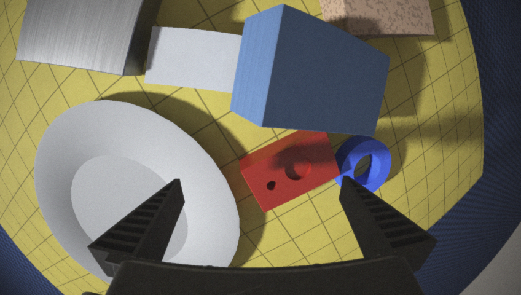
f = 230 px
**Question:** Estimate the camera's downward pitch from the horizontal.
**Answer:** 70 deg

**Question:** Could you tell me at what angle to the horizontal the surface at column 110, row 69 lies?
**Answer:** 0 deg

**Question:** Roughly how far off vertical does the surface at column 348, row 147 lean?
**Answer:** 0 deg

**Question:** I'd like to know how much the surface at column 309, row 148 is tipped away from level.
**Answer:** 0 deg

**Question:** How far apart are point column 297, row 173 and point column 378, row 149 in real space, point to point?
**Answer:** 3.3 in

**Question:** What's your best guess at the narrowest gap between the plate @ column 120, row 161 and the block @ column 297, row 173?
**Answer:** 0.6 in

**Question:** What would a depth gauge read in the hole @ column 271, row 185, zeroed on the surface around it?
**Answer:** 0.3 in

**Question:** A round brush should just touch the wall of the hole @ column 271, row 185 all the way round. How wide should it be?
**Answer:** 0.3 in

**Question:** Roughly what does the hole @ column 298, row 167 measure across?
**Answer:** 0.9 in

